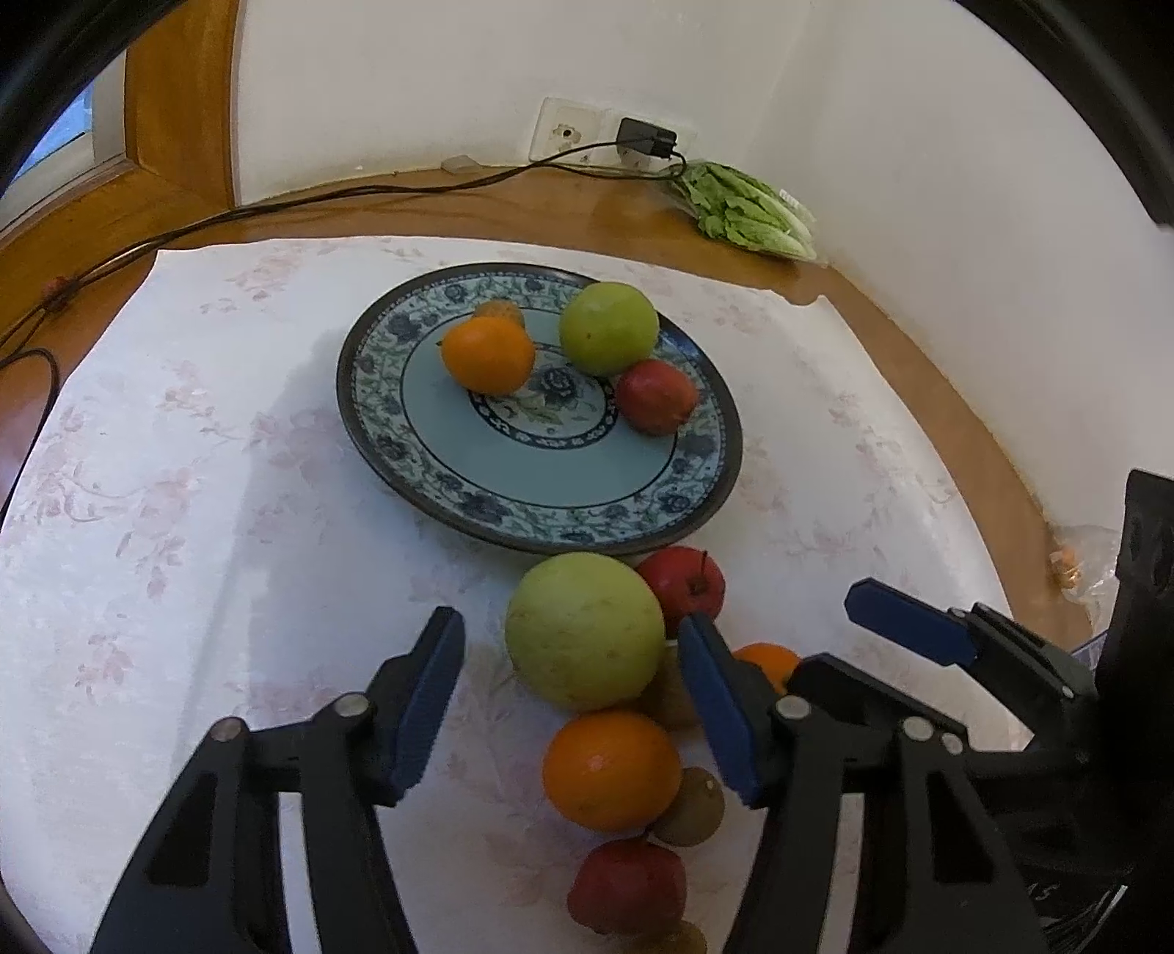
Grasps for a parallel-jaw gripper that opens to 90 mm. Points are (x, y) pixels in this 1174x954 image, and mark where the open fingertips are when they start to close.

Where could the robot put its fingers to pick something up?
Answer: [[572, 391], [660, 346]]

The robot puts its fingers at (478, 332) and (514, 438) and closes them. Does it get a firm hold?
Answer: Yes

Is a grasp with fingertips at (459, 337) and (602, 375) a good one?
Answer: No

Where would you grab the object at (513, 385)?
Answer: [[409, 359], [559, 404]]

